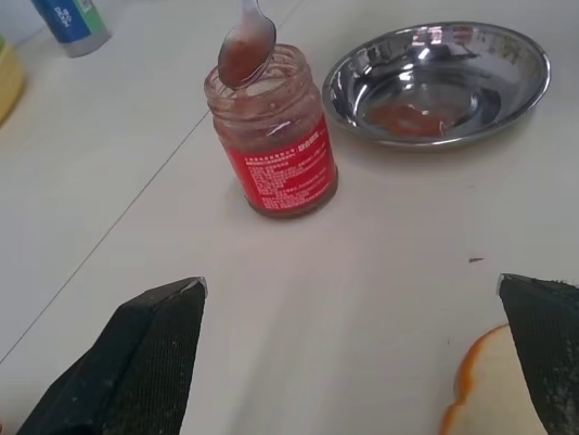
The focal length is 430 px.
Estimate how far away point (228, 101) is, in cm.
19.9
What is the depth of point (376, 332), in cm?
19.4
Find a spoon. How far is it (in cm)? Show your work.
Position in the image: (246, 49)
Edge pixels: (229, 33), (273, 49)
Size in pixels = sqrt((273 - 229)^2 + (49 - 33)^2) = 47 px
True size ≈ 2.3 cm
Depth = focal length * true size / size in pixels = 430 * 2.3 / 47 = 21.0 cm
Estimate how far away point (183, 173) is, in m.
0.305
